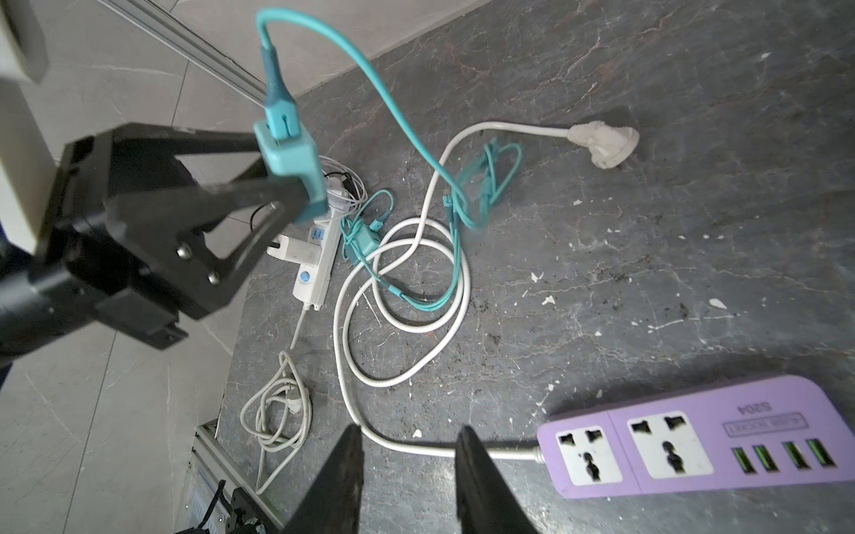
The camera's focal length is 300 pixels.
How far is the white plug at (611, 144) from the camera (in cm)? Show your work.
Actual span ≈ 4.1 cm
Edge pixels: (589, 122), (626, 158)
Span in the image = √((626 − 589)² + (158 − 122)²) = 52 px
Distance from the camera = focal length × actual span / span in the image = 300 × 4.1 / 52 = 23.7 cm
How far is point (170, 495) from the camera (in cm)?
63.5
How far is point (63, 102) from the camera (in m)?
0.483
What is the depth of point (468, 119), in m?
0.375
